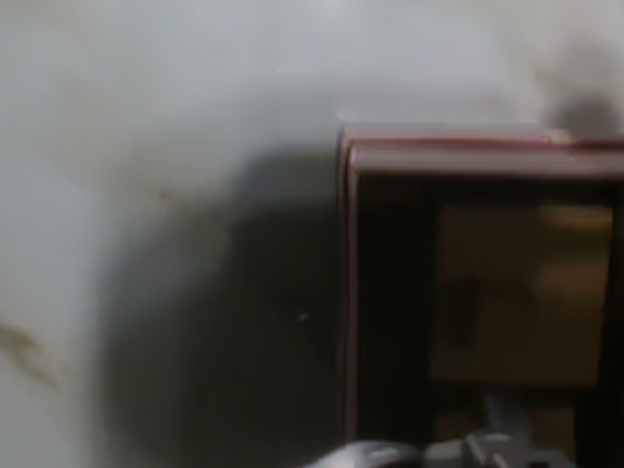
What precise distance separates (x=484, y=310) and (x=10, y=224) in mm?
182

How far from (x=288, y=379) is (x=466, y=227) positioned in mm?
116

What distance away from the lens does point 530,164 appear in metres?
0.343

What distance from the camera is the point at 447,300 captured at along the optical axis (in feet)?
1.120

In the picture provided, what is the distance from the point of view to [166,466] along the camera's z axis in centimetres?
42.4

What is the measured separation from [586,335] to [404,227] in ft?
0.235

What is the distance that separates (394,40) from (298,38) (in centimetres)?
3.6

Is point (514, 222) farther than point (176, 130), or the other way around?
point (176, 130)

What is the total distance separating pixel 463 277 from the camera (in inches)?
13.38

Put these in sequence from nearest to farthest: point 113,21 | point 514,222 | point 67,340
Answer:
1. point 514,222
2. point 113,21
3. point 67,340

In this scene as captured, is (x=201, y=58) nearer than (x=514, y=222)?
No

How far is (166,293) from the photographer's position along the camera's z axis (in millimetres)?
408

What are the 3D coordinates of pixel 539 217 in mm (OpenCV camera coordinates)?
(75, -5, 336)

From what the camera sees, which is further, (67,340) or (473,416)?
(67,340)

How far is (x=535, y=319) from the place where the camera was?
34.3cm

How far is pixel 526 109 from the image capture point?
15.54 inches

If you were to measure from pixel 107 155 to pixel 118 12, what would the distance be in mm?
53

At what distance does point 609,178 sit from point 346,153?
90 mm

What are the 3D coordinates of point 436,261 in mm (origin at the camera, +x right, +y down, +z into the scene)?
(41, 9, 339)

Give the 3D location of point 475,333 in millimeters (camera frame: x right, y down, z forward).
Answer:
(54, 33, 344)

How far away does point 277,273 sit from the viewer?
40.7cm

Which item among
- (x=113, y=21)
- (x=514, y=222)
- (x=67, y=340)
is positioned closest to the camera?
(x=514, y=222)

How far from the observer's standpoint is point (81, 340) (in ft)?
1.352
